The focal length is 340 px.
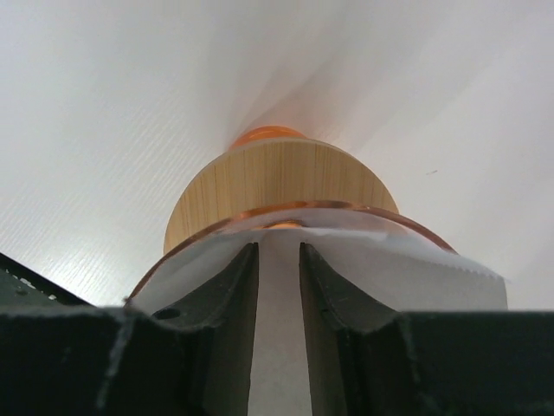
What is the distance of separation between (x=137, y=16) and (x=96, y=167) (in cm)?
12.3

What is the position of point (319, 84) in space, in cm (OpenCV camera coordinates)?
(3.1, -10.1, 27.1)

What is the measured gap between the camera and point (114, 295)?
0.329 metres

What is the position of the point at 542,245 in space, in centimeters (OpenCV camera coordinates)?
(26.9, 3.6, 34.4)

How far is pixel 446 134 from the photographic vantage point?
0.294m

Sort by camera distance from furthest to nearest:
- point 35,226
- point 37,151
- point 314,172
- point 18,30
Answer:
1. point 35,226
2. point 37,151
3. point 18,30
4. point 314,172

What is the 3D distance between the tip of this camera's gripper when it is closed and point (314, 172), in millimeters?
39

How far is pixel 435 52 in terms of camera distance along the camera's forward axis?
268mm

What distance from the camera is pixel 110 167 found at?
28.3 cm

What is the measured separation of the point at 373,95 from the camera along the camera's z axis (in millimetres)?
277

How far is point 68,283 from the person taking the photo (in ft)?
1.052

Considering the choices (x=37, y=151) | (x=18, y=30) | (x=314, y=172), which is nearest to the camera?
(x=314, y=172)

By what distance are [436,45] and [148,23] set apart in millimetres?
222

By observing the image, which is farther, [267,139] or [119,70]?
[119,70]

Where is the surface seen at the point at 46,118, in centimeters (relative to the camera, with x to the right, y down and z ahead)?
(-18.6, -7.3, 26.5)

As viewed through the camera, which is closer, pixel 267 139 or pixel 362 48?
pixel 267 139

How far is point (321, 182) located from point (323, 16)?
0.163 metres

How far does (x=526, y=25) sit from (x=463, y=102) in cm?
7.1

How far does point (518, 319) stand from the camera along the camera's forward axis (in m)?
0.033

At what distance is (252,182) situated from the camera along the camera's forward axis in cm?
16.0

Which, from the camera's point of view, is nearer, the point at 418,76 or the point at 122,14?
the point at 122,14

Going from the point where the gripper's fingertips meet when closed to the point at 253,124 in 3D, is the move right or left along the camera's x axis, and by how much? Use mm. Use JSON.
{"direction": "left", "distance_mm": 22}

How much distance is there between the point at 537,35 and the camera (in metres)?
0.269

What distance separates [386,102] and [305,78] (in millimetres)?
70

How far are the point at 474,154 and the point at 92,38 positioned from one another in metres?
0.328

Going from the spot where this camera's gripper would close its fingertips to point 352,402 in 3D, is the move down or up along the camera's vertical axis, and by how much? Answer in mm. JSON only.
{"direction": "down", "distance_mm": 17}

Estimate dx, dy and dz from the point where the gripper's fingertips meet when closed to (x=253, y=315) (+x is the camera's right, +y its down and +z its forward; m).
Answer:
(-0.009, 0.021, -0.026)
